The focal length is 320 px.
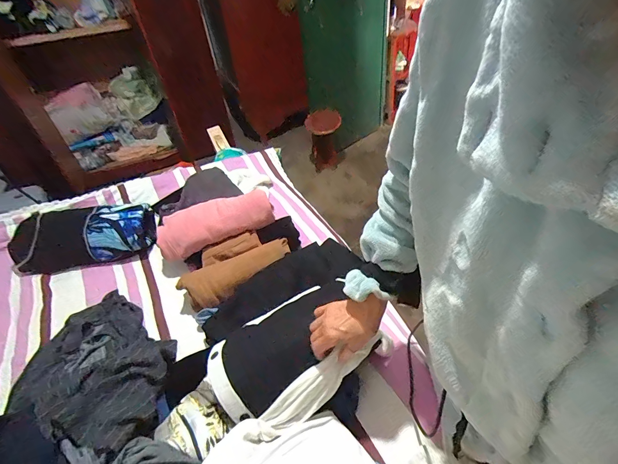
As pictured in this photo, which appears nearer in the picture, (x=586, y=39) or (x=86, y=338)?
(x=586, y=39)

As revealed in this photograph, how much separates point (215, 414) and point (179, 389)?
135mm

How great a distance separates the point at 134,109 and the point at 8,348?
194.5cm

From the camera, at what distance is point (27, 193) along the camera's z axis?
68.87 inches

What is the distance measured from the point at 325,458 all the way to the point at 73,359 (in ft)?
1.850

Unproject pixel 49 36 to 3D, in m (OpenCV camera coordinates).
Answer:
(-1.263, -0.950, 1.553)

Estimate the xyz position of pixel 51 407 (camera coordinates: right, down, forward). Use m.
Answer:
(-0.454, 0.308, 0.563)

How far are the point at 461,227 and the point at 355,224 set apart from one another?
1735 mm

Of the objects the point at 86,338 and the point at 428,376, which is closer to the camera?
the point at 428,376

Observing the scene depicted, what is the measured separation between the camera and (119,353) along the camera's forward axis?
2.226 feet

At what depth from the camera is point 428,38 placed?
0.744 feet

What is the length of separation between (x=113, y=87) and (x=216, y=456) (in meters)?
2.397

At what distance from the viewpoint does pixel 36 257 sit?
0.890 metres

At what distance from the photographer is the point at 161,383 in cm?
63.4

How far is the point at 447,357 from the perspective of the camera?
0.947ft

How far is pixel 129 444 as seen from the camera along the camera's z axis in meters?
0.531

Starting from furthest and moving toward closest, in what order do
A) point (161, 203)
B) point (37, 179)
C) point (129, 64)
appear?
point (129, 64) → point (37, 179) → point (161, 203)

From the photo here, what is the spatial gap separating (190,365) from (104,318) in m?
0.270

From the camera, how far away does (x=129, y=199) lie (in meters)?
1.152

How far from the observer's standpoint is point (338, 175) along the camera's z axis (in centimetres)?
246.8

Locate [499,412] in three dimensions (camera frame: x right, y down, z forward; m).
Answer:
(0.146, 0.139, 0.246)

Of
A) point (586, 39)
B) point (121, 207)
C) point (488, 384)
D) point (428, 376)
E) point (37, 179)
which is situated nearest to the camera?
point (586, 39)

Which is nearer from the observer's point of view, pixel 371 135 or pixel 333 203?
pixel 333 203
